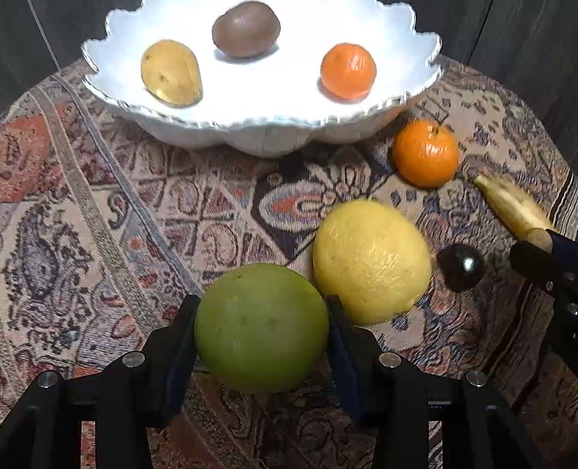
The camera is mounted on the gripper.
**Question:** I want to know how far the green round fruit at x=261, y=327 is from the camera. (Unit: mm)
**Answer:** 85 millimeters from the camera.

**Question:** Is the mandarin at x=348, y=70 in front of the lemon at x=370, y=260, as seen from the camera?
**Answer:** nope

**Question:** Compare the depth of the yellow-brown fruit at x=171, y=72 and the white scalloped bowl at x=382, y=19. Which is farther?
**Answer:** The white scalloped bowl is deeper.

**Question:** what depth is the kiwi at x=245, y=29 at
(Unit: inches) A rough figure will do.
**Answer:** It's roughly 8 inches from the lens.

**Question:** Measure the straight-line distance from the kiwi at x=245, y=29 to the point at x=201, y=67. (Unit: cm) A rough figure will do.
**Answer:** Looks like 5 centimeters.

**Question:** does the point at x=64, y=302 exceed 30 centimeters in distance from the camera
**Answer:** nope

